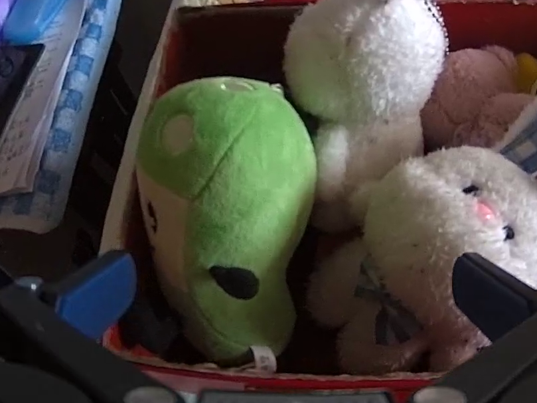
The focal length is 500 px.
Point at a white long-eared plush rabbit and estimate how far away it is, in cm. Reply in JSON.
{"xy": [365, 52], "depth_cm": 19.7}
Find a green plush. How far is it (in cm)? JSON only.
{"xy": [224, 174], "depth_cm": 17.0}
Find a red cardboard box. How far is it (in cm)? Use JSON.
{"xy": [224, 40], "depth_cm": 27.6}
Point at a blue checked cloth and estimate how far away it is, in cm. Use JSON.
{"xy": [36, 210], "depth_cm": 36.8}
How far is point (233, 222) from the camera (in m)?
0.173
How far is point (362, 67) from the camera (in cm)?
20.0
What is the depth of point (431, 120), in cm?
25.3
